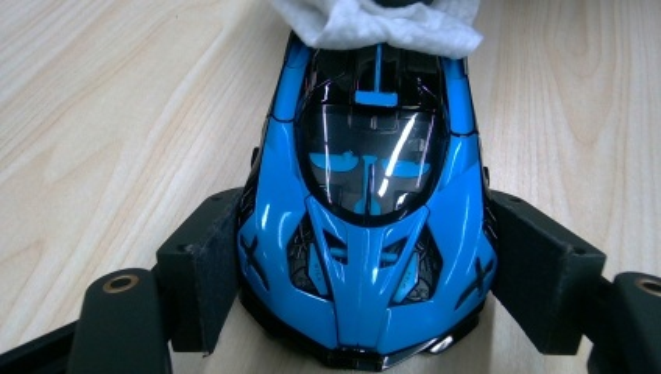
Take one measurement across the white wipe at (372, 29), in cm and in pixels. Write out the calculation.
True size ~ 4.6 cm
Opposite edges: (292, 29), (473, 29)
Apparent size = 473 - 292 = 181 px
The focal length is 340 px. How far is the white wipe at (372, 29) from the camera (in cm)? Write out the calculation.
Distance = focal length * true size / apparent size = 340 * 4.6 / 181 = 8.6 cm
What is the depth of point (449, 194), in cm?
7.8
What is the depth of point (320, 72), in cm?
8.8
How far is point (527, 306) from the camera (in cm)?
7.2
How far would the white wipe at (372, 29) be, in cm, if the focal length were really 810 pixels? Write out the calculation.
Distance = focal length * true size / apparent size = 810 * 4.6 / 181 = 20.6 cm
